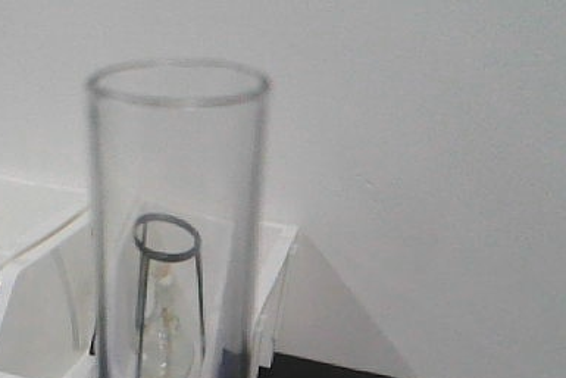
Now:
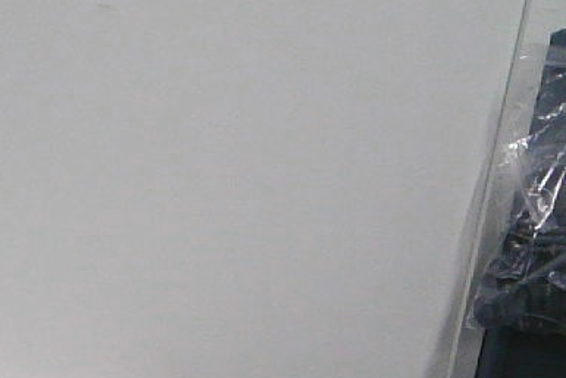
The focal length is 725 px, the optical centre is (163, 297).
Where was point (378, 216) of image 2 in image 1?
out of view
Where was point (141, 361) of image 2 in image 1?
[305, 155]
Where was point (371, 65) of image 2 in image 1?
out of view
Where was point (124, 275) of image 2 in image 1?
[284, 20]
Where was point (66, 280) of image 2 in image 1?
[197, 31]
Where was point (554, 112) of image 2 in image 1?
out of view
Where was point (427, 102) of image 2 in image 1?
out of view
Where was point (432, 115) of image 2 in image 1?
out of view
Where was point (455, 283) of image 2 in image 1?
out of view
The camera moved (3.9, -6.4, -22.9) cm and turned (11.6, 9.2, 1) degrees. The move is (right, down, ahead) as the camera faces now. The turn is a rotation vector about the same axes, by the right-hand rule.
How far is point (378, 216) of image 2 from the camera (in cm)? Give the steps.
Match in image 1: out of view, so can't triangulate
Depth ≈ 73.2 cm
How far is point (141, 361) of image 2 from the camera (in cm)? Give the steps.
Match in image 1: (305, 155)
Lens distortion: small
Corrected for the turn = (305, 155) rotated by (-11.6, -9.2, -1) degrees = (184, 304)
Parallax in y = 304 − 361 = -57 px
Pixels from centre = 304 − 297 = 7 px
Depth = (focal length × move down − pixels from centre × move ahead) / parallax = (725 × (-6.4) − 7 × (-22.9)) / (-57) = (-4640 − (-160.3)) / (-57) = -4479.7 / (-57) = 78.6 cm
